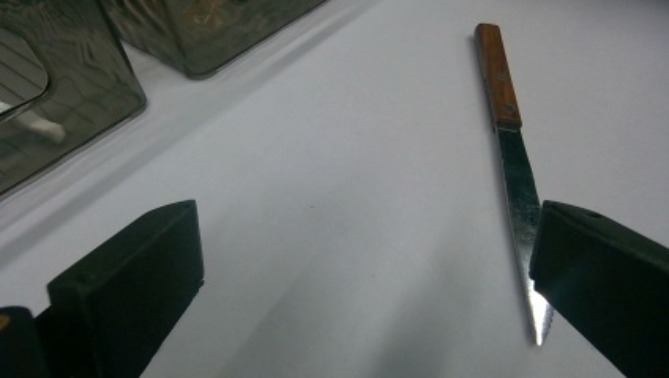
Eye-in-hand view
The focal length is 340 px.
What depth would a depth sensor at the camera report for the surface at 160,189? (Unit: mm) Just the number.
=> 154
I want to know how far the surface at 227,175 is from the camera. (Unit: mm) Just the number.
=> 160
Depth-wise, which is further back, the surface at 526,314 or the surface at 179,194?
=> surface at 179,194
